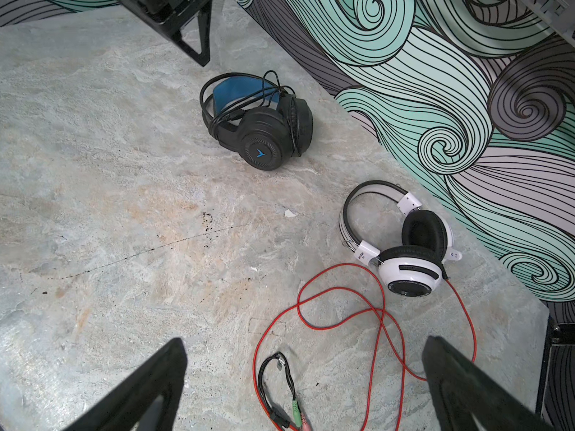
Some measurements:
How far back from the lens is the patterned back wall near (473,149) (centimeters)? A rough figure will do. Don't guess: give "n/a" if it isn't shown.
47
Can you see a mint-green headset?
no
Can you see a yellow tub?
no
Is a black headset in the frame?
yes
